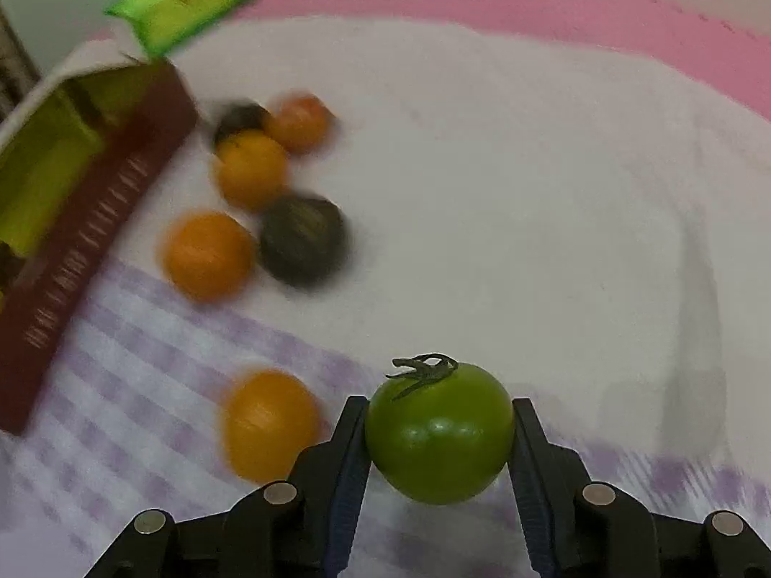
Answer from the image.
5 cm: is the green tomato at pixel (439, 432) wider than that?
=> no
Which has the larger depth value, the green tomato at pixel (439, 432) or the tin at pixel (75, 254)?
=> tin
